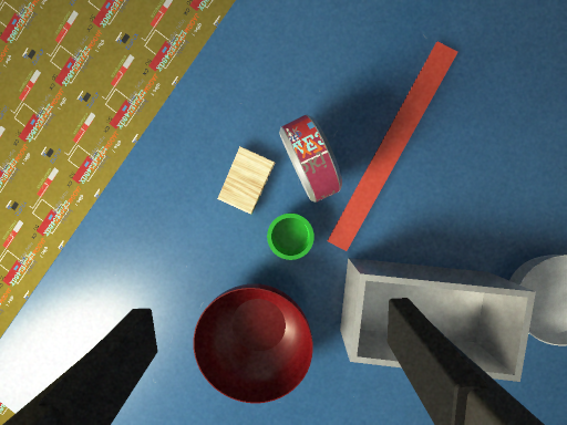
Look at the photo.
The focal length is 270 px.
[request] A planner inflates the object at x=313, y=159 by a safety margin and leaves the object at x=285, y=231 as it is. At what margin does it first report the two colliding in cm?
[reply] 2.3 cm.
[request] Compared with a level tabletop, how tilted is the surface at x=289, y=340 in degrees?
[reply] 33 deg.
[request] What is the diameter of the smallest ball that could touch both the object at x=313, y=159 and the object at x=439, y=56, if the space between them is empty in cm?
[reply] 3.1 cm.
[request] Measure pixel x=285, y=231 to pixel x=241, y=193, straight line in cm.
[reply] 7.0 cm.
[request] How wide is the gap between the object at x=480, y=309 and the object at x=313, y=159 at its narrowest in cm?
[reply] 8.1 cm.
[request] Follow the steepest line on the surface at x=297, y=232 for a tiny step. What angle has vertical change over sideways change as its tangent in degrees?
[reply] 0 deg.
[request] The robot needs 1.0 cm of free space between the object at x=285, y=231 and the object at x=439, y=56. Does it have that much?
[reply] Yes.
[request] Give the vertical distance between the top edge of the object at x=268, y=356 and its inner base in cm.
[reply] 4.6 cm.
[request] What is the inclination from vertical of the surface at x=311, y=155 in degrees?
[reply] 89 deg.
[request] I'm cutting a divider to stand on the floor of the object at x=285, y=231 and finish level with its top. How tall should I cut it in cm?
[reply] 2.0 cm.
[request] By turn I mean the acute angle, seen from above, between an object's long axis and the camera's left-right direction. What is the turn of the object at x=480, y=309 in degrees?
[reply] 5 deg.
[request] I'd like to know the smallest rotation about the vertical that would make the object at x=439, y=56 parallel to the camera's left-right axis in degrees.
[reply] 62 deg.
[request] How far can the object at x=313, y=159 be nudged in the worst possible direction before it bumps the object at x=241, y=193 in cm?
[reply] 1.8 cm.
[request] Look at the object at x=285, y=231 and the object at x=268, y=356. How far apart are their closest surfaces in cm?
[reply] 3.4 cm.
